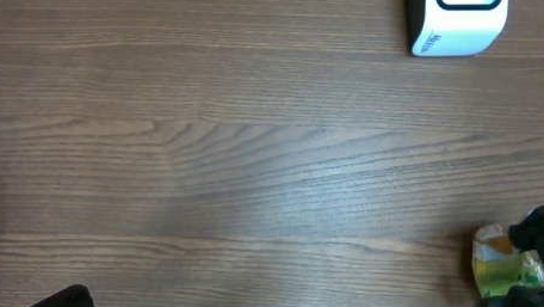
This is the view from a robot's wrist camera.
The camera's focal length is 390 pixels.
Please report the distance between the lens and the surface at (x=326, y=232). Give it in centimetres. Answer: 40.7
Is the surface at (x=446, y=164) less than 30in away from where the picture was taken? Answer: yep
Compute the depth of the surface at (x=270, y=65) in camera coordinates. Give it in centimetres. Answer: 44.1
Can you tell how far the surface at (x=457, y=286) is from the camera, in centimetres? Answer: 40.0
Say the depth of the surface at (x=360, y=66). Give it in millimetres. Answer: 444
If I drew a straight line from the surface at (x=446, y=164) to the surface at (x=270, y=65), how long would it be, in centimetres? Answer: 22.7
